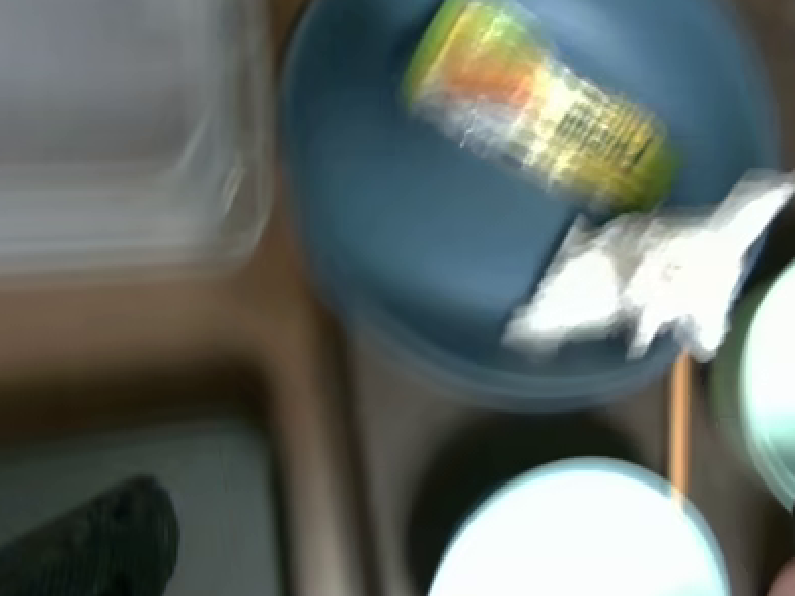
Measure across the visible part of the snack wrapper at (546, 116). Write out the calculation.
Physical size ≈ 12.8 cm
Endpoints: (428, 30), (659, 199)
Size in pixels = √((659 - 428)² + (199 - 30)²) = 286 px
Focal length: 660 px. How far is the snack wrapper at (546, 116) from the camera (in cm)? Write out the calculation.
Depth = focal length × physical size / size in pixels = 660 × 12.8 / 286 = 29.5 cm
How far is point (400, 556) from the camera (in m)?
0.270
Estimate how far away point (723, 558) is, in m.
0.303
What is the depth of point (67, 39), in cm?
26.3
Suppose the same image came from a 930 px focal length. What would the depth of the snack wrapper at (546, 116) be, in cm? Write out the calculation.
Depth = focal length × physical size / size in pixels = 930 × 12.8 / 286 = 41.6 cm
